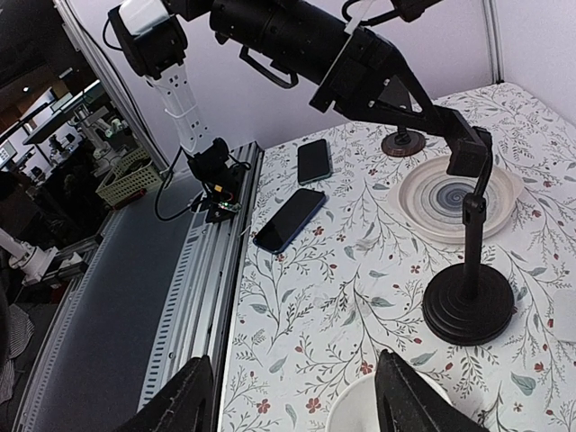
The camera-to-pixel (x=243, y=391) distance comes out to thirty-four centimetres.
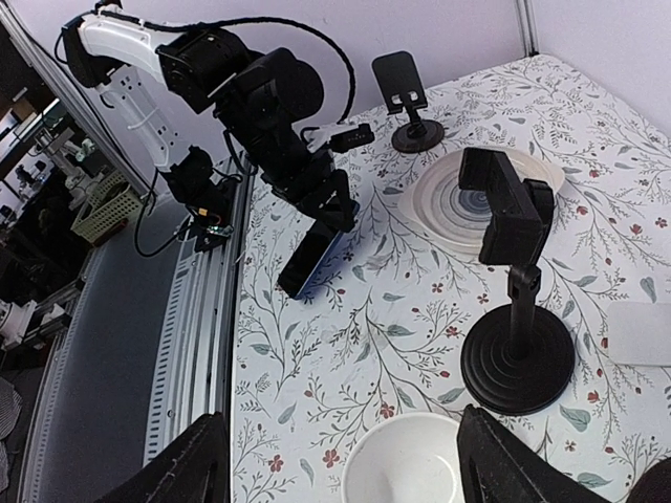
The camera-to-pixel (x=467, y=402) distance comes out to thirty centimetres.
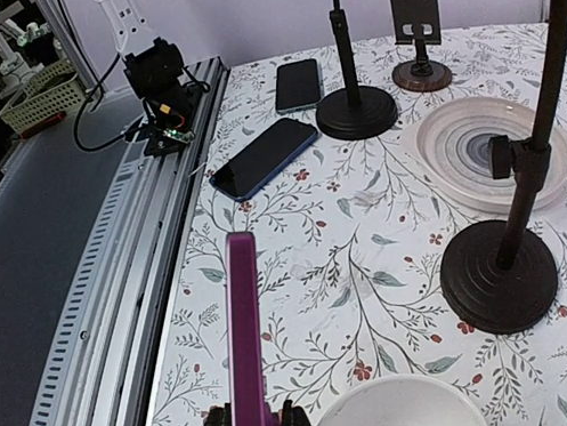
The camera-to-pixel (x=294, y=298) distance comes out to thirty-five centimetres.
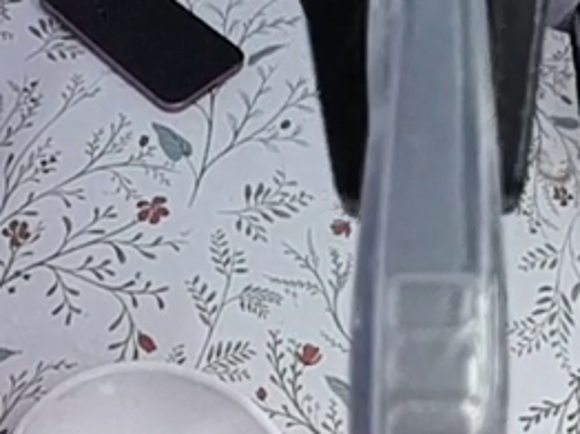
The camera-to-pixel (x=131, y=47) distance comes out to forty-seven centimetres.
